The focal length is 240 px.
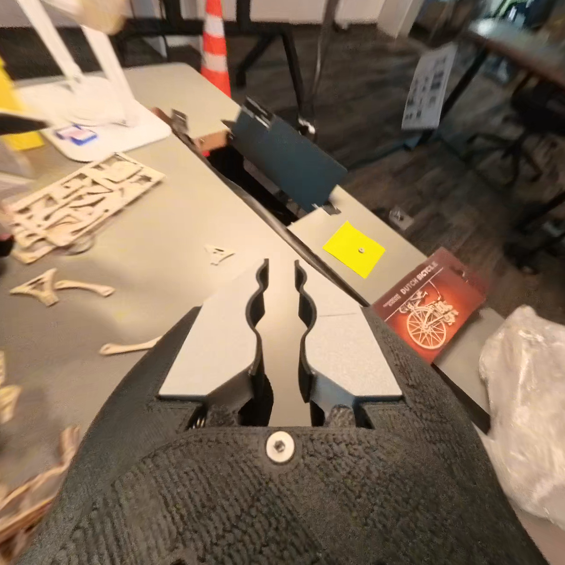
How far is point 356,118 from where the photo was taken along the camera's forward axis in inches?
81.84

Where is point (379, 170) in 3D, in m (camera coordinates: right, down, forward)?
(0.713, -0.826, 1.744)

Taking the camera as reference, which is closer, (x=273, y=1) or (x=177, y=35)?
(x=177, y=35)

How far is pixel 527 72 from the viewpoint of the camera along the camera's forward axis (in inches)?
52.64

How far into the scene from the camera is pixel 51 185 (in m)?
0.32

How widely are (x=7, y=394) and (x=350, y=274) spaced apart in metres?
0.36

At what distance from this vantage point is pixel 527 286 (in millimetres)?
1435

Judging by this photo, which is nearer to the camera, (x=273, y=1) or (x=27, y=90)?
(x=27, y=90)

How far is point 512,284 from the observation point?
141.9cm

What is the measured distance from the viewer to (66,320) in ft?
0.81

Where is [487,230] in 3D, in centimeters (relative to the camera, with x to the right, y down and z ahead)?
(140.6, -35.8, 162.6)

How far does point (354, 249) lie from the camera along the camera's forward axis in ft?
1.22

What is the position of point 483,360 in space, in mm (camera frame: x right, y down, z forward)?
(253, 98, 297)

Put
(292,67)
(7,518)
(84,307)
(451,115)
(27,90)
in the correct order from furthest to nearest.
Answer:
1. (451,115)
2. (292,67)
3. (27,90)
4. (84,307)
5. (7,518)

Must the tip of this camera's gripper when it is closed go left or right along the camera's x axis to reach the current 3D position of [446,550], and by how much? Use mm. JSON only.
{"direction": "right", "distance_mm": 26}

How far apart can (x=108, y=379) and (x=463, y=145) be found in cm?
302.1

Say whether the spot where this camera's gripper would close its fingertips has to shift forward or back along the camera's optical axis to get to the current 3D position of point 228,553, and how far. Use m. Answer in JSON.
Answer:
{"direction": "back", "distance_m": 0.116}

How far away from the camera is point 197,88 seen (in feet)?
1.72

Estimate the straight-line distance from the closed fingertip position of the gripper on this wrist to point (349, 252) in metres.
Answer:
0.24

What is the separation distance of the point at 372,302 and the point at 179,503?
0.32m

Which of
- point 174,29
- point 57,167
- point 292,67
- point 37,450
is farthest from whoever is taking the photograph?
point 292,67

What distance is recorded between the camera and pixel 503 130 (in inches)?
100.97

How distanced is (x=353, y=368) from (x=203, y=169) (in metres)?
0.42

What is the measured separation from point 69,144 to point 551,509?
2.269 ft

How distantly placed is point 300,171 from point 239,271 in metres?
0.22

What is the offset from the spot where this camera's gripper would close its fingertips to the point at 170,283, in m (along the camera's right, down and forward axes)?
(-0.136, 0.015, 0.135)
